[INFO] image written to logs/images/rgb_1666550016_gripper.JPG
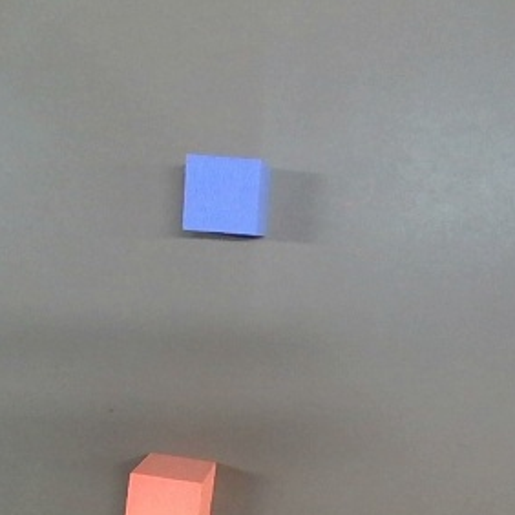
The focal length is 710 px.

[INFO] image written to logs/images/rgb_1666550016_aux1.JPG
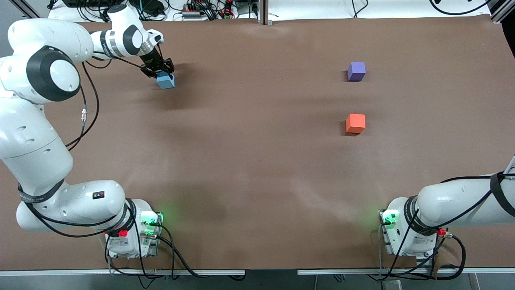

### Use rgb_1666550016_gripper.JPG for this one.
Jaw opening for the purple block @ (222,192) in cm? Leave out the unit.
6.8

